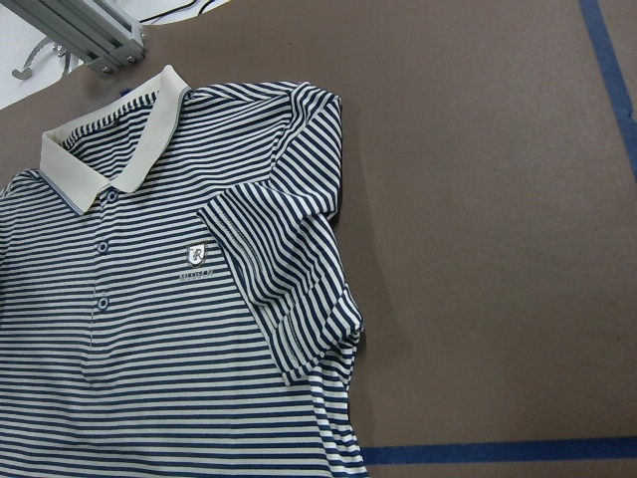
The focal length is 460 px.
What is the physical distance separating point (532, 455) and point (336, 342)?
12.1cm

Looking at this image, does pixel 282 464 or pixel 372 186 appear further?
pixel 372 186

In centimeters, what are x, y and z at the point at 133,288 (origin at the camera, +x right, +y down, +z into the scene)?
(-15.6, 4.3, 38.7)

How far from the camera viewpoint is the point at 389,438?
0.275m

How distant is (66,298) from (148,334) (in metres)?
0.108

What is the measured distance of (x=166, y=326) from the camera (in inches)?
14.31

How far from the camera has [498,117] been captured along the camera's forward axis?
0.990 feet

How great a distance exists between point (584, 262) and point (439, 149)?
114mm

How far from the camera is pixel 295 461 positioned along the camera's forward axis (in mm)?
291

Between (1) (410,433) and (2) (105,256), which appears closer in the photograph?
(1) (410,433)

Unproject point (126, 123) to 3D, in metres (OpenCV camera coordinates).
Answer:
(-0.185, -0.109, 0.443)

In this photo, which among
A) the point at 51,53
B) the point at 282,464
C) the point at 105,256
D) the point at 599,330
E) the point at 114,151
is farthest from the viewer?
the point at 51,53

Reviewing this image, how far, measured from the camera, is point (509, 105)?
301 mm

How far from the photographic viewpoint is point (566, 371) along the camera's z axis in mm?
246

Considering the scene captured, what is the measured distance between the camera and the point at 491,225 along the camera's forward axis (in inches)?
11.19

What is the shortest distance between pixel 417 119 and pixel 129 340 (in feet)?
0.927

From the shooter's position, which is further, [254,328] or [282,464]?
[254,328]

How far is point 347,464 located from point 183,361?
14.7 cm

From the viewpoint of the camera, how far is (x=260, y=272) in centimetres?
32.7

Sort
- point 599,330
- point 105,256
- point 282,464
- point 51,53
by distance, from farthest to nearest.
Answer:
point 51,53, point 105,256, point 282,464, point 599,330

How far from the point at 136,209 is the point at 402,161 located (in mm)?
239

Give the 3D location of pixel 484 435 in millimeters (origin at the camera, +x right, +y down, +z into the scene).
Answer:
(91, 110, 254)

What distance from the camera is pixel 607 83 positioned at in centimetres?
27.9
